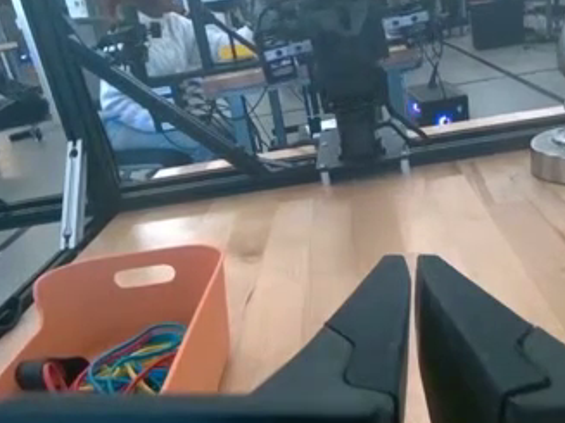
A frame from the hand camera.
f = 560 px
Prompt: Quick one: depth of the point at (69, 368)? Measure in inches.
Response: about 16.0 inches

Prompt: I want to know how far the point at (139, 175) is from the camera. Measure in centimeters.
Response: about 88.3 centimeters

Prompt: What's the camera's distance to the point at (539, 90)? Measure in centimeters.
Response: about 307.8 centimeters

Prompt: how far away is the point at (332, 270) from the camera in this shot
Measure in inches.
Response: about 20.7 inches

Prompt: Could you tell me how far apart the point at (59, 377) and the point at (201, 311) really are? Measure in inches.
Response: about 4.6 inches

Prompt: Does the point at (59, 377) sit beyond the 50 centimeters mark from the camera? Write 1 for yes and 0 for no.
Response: 0

